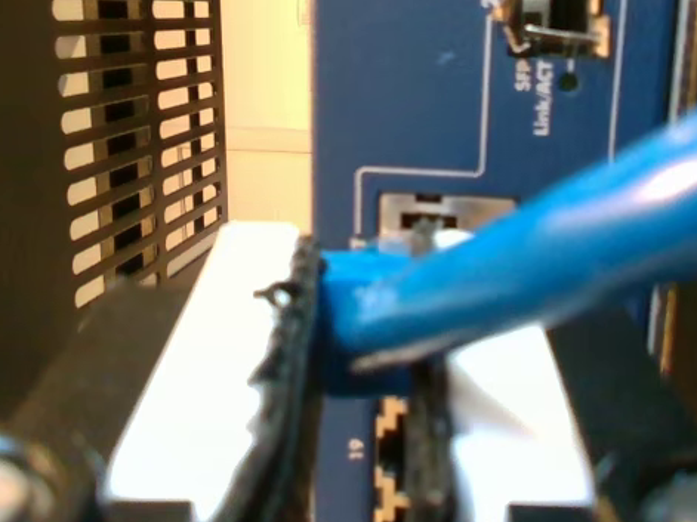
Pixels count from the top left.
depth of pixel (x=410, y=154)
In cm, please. 11.4 centimetres
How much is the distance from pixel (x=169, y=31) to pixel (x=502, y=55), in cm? 36.6 centimetres
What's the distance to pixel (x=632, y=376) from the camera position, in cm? 8.0 centimetres
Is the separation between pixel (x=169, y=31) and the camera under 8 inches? no
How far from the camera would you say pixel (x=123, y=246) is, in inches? 16.1 inches
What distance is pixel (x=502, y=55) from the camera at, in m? 0.108 metres
